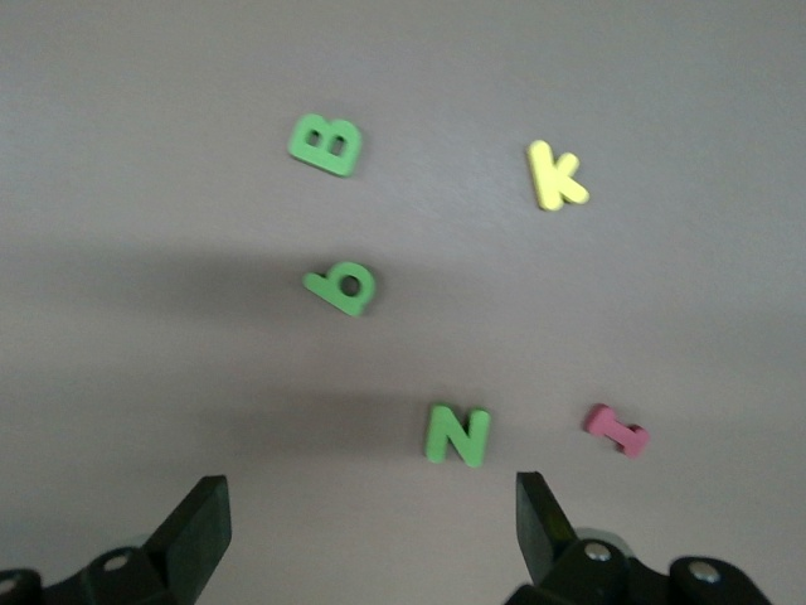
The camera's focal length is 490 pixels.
Based on the photo, the length of the small green letter at (x=329, y=145) is estimated at 3.2 cm.
Measured across, the small green letter at (x=329, y=145) comes to 2.2 cm.
